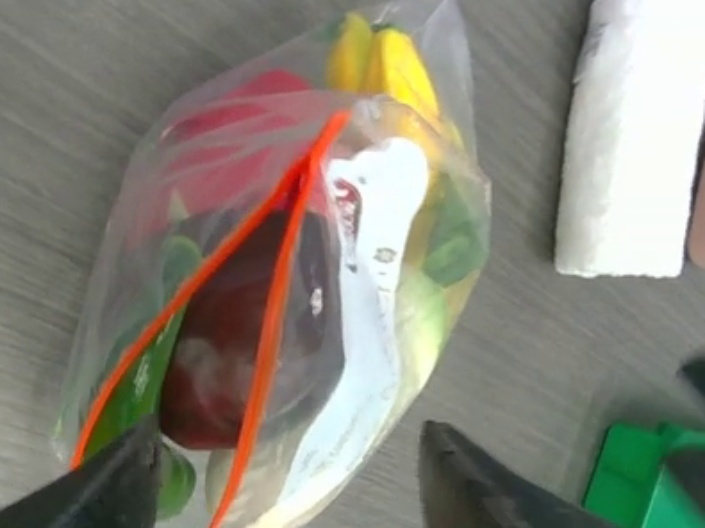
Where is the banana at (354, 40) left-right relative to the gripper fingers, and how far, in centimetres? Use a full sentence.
The lateral move that lines the hand up with the banana at (354, 40) is 2.1 cm right.
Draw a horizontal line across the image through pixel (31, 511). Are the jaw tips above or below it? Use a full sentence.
The jaw tips appear above pixel (31, 511) in the image.
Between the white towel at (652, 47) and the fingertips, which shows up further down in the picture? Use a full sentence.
The fingertips are further down in the picture.
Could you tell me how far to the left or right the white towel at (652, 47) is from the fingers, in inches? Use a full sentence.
The arm's lateral step to align the jaws with the white towel at (652, 47) is 8.1 in right.
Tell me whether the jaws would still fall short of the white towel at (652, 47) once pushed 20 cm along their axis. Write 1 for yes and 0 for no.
1
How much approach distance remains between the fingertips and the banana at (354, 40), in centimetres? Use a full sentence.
For the fingertips to be even with the banana at (354, 40), the arm must advance 19.1 cm.
